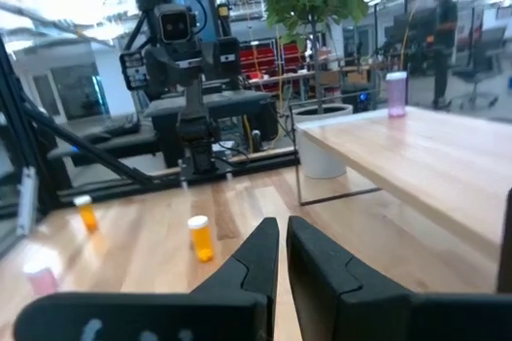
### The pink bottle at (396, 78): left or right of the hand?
Right

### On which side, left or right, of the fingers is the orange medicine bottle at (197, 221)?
Left

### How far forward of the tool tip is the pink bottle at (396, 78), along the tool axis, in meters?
0.379 meters

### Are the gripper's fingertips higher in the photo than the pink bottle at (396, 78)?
No

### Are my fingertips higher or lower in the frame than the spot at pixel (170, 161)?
Lower

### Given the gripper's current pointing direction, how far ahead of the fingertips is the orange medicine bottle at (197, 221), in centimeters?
28.0 centimeters

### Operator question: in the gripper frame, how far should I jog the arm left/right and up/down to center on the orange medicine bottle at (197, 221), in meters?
Left by 0.085 meters, then down by 0.151 meters

